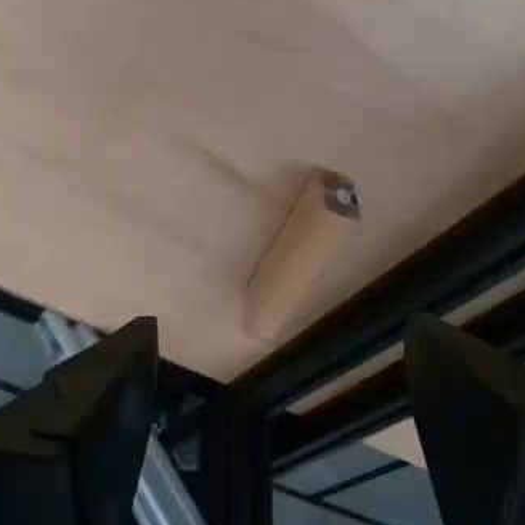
* **the tan block breadth:** 2.2 cm.
